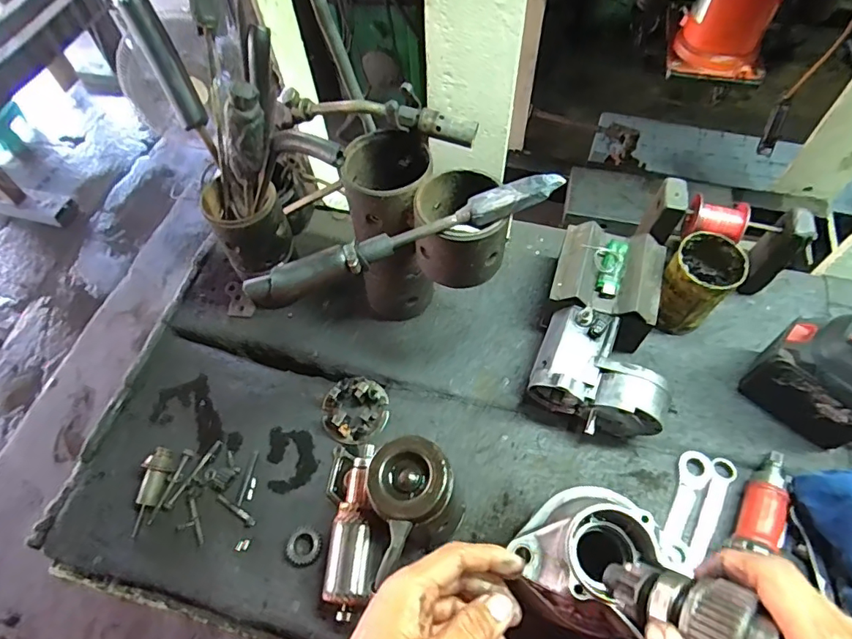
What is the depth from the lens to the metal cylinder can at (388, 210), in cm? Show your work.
Edges: (383, 129), (390, 320)
Physical size across the line of sight ~ 22.1 cm
Apparent size = sqrt((390 - 383)**2 + (320 - 129)**2) = 191 px
Focal length ~ 500 px
Distance = focal length * physical size / apparent size = 500 * 22.1 / 191 = 57.9 cm
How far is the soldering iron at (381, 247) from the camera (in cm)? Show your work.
Edges: (249, 298), (561, 177)
Physical size across the line of sight ~ 28.4 cm
Apparent size = sqrt((561 - 249)**2 + (298 - 177)**2) = 335 px
Distance = focal length * physical size / apparent size = 500 * 28.4 / 335 = 42.4 cm
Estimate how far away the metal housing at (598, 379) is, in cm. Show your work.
Edges: (535, 356), (670, 400)
Physical size across the line of sight ~ 15.8 cm
Apparent size = sqrt((670 - 535)**2 + (400 - 356)**2) = 142 px
Distance = focal length * physical size / apparent size = 500 * 15.8 / 142 = 55.6 cm
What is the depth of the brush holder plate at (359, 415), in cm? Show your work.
Edges: (355, 376), (355, 445)
Physical size across the line of sight ~ 8.1 cm
Apparent size = 445 - 376 = 69 px
Distance = focal length * physical size / apparent size = 500 * 8.1 / 69 = 58.7 cm
